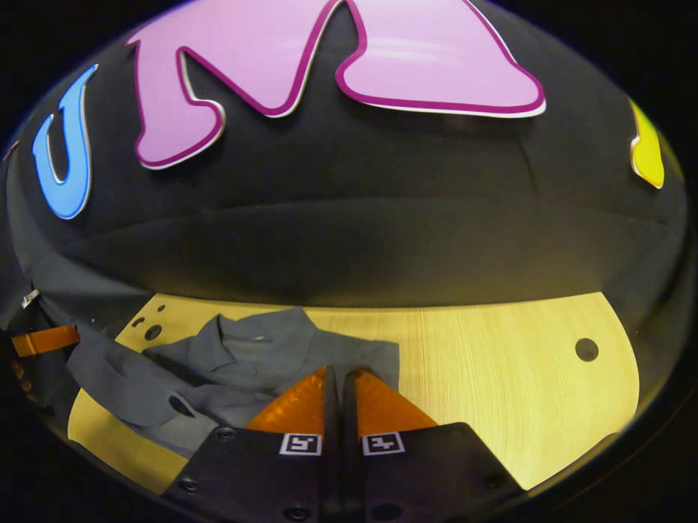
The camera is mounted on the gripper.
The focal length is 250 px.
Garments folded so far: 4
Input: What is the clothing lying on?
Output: A light wood-look tabletop
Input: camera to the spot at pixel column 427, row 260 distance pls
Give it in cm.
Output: 26.0 cm
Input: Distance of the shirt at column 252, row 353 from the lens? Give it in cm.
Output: 32.9 cm
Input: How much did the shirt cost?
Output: Can't tell from the photo
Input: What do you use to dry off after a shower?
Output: A towel
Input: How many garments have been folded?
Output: 4 garments
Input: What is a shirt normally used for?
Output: Wearing on the upper body
